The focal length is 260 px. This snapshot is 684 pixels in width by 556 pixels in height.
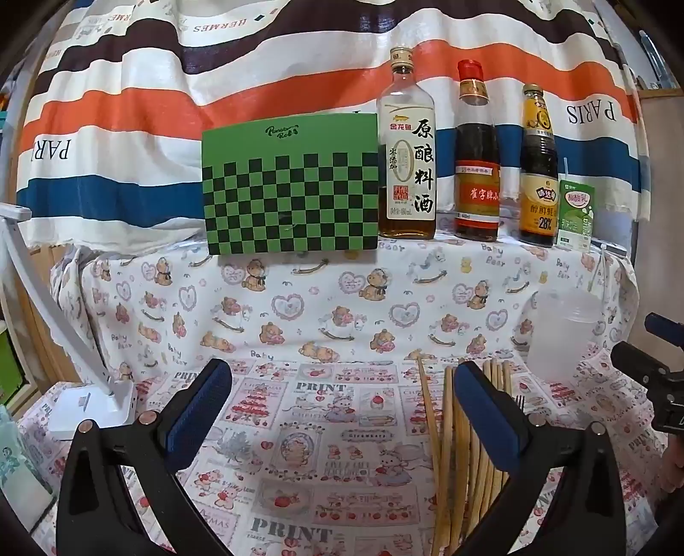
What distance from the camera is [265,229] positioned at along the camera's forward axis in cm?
23.8

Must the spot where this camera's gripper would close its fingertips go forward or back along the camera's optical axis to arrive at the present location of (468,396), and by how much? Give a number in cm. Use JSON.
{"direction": "back", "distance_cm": 4.3}

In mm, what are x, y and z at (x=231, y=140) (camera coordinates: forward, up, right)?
(205, 136, -102)

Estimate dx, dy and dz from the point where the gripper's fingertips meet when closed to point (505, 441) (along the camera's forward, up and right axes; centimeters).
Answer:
(-7.3, -1.2, 5.0)

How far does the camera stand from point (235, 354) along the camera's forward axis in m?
0.31

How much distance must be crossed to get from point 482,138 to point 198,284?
38.7cm

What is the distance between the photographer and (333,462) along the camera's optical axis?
173 mm

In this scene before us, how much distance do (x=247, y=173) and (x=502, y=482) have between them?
34.1 cm

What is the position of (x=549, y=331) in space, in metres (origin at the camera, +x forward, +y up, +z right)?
(0.226, -0.052, 0.239)

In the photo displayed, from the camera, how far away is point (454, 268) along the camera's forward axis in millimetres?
273

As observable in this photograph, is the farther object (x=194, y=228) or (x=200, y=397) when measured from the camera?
(x=194, y=228)

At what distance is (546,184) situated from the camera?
0.25 meters

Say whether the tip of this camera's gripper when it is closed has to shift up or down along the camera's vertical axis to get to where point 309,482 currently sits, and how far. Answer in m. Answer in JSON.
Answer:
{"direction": "down", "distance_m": 0.110}

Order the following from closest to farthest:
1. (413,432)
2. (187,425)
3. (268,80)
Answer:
1. (187,425)
2. (413,432)
3. (268,80)

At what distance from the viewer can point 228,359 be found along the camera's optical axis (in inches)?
12.16

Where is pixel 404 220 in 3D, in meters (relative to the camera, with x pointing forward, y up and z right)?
(0.287, 0.075, 0.073)

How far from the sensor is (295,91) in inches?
10.68

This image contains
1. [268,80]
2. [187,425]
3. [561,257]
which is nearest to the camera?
[187,425]

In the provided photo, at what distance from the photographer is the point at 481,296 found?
0.936 ft

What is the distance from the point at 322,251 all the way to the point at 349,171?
8.6 cm

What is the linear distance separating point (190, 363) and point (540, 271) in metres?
0.48

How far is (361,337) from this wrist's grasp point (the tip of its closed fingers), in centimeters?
17.4

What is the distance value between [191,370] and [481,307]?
1.243ft

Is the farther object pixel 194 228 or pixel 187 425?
pixel 194 228

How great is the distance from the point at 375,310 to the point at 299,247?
0.11 meters

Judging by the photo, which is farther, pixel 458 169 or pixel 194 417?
pixel 458 169

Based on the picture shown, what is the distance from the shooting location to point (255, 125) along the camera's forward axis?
7.92 inches
